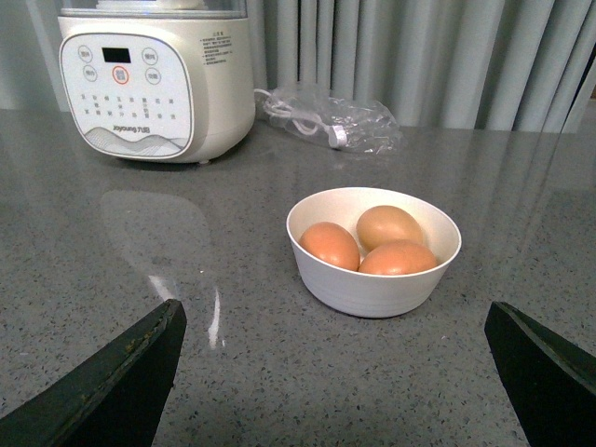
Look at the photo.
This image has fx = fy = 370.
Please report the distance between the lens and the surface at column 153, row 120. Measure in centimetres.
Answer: about 41.0cm
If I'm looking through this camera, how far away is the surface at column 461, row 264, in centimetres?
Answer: about 30.1cm
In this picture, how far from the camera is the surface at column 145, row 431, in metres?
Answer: about 0.083m
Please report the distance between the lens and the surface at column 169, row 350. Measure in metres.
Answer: about 0.092m
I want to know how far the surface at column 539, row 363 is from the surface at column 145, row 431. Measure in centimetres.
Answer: about 8.8cm
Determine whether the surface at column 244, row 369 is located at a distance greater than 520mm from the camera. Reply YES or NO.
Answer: NO
